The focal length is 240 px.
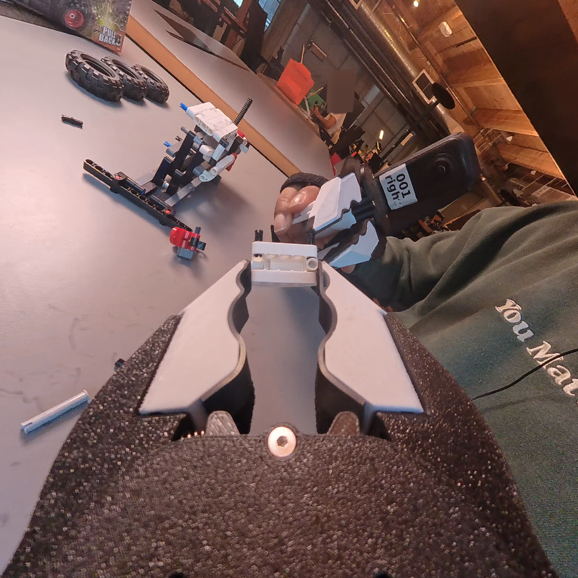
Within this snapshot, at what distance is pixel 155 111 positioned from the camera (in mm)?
376

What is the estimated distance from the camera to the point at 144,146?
303 millimetres

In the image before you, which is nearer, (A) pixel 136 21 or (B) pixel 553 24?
(A) pixel 136 21

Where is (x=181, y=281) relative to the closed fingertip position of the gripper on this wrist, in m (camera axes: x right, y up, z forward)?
(-0.095, -0.008, 0.060)

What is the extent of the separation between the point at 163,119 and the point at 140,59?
0.222m

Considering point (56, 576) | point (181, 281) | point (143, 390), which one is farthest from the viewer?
point (181, 281)

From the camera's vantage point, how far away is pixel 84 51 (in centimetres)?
34.8

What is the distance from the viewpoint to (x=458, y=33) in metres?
4.081

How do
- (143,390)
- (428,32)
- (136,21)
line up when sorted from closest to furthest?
(143,390) < (136,21) < (428,32)

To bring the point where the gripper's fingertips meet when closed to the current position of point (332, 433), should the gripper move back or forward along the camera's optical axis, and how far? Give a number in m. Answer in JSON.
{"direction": "back", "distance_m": 0.096}

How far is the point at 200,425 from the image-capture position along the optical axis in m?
0.063

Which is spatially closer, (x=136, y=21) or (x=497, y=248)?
(x=497, y=248)

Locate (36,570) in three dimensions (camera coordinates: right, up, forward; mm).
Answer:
(-41, -46, 39)

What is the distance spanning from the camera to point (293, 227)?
0.246m

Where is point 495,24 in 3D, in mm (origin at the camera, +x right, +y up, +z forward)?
(2427, 3109, 2848)

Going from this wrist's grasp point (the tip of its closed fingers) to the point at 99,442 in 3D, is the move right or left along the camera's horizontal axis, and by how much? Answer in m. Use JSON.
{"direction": "left", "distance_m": 0.043}

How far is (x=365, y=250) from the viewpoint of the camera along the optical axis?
0.641 feet

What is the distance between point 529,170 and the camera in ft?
16.091

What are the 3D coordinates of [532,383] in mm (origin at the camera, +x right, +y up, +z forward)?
(190, -74, 189)

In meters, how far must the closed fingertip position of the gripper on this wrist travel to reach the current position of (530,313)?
0.227

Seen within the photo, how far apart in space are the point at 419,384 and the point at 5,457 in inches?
6.45

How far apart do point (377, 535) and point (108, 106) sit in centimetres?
44.9

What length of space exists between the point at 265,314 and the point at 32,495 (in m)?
0.187

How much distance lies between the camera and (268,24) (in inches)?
175.77

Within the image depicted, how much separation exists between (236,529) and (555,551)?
0.220 metres

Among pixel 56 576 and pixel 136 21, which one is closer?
pixel 56 576

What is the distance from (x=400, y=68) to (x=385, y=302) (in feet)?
21.420
